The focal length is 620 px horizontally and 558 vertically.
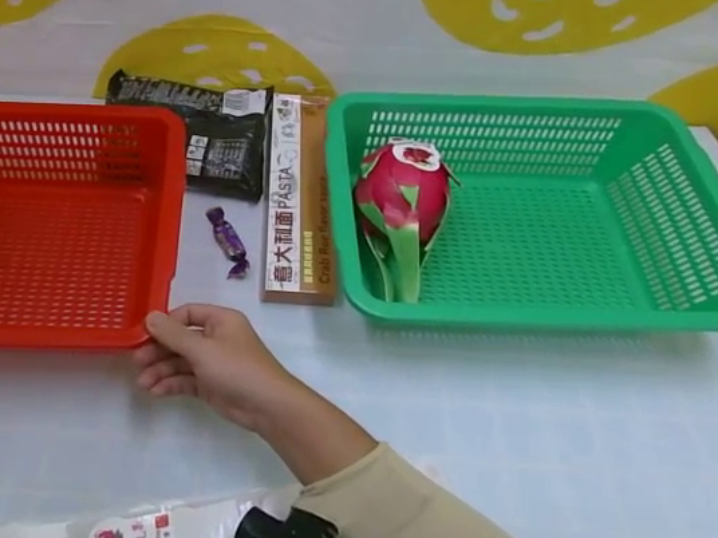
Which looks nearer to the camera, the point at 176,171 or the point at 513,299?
the point at 176,171

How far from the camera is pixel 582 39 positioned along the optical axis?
26.75 inches

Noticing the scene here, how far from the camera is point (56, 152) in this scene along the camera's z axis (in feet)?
1.852

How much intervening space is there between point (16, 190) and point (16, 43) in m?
0.191

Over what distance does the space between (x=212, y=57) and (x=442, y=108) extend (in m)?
0.258

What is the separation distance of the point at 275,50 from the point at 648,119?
15.24 inches

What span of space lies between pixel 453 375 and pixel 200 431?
0.229 meters

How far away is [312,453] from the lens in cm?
40.8

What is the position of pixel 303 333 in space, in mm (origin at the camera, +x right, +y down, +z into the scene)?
(-53, 65, 584)

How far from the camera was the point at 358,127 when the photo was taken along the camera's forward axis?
2.067ft

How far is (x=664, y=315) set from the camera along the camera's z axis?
642 millimetres

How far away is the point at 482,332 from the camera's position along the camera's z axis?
24.40 inches

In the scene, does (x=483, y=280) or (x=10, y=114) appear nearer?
(x=10, y=114)

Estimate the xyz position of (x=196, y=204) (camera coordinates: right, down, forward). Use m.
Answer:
(-0.171, -0.075, 0.637)

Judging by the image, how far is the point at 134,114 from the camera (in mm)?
567

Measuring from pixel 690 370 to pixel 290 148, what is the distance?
436mm

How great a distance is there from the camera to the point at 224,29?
628 millimetres

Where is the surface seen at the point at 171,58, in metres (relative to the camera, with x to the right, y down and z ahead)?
(-0.209, -0.264, 0.653)

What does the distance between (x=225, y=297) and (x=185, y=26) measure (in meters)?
0.325

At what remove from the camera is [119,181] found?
615mm
